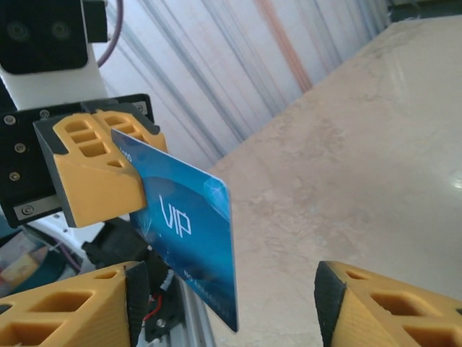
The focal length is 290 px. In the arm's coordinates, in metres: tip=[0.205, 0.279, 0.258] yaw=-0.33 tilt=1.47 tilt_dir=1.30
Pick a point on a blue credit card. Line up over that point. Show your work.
Blue credit card: pixel (185, 220)
Spot straight below the gripper: (231, 274)
Gap right in the image ≈ -0.005 m
Gap up in the image ≈ 0.010 m
Image right, in the arm's axes = (cos(yaw), sin(yaw)) = (cos(-0.33), sin(-0.33)) = (0.946, -0.324)
Image up, in the arm's axes = (-sin(yaw), cos(yaw)) = (0.324, 0.946)
Move = gap right × image right + gap up × image up = -0.005 × (0.946, -0.324) + 0.010 × (0.324, 0.946) = (-0.001, 0.011) m
Target = tip + move = (0.205, 0.279) + (-0.001, 0.011) = (0.204, 0.290) m
Distance to move = √((-0.001)² + 0.011²) = 0.011 m
Lined up to begin with (within 0.02 m)? 0.011 < 0.02, so yes
